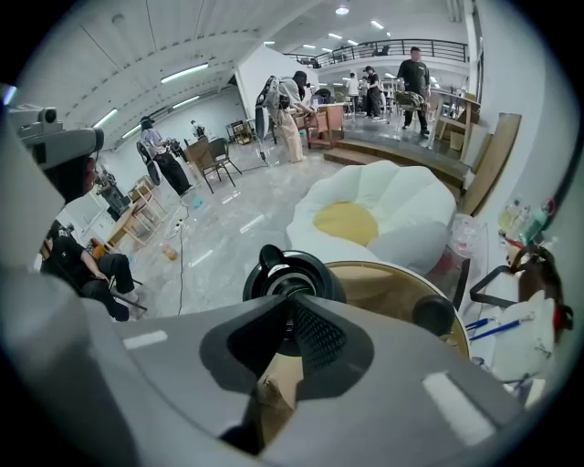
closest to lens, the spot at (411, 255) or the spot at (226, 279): the spot at (411, 255)
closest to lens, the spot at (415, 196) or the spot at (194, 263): the spot at (415, 196)
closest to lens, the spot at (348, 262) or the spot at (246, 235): the spot at (348, 262)
